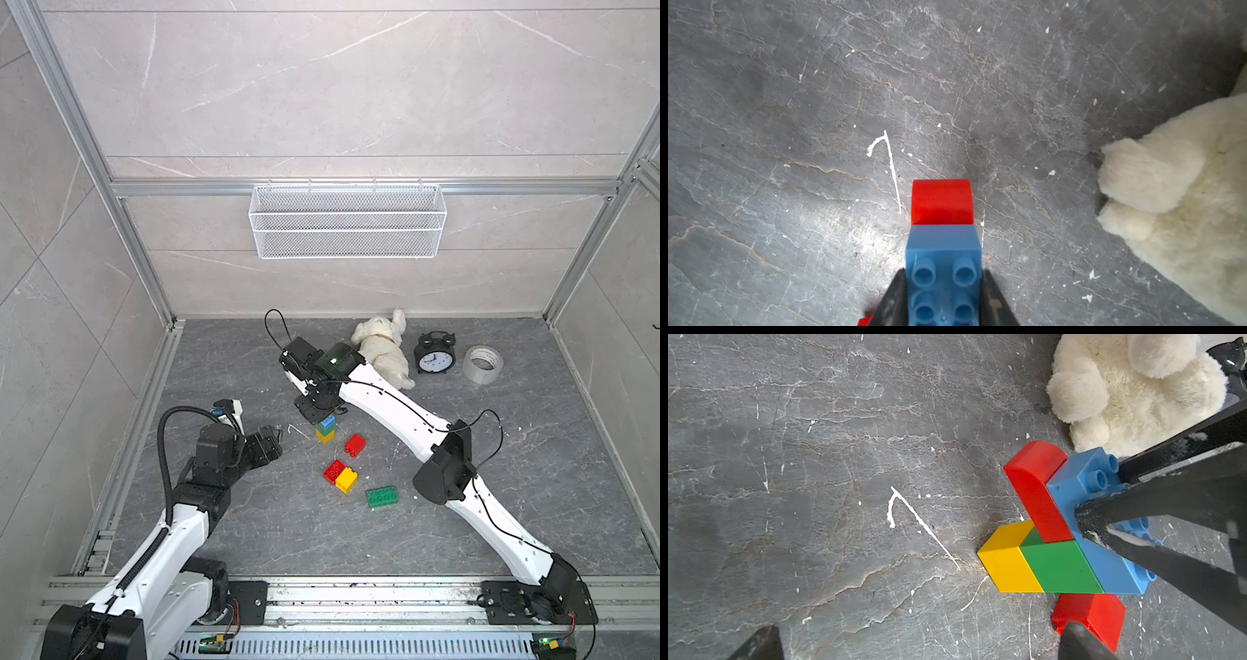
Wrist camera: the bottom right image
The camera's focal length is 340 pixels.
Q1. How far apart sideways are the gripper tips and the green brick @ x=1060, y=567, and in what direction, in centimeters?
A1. It comes to 7.9 centimeters right.

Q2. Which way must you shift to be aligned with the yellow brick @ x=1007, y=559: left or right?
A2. Right, as far as I can tell.

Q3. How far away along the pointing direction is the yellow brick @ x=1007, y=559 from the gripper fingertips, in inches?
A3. Approximately 4.2 inches.

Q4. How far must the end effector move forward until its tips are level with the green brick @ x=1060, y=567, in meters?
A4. 0.081 meters or so.

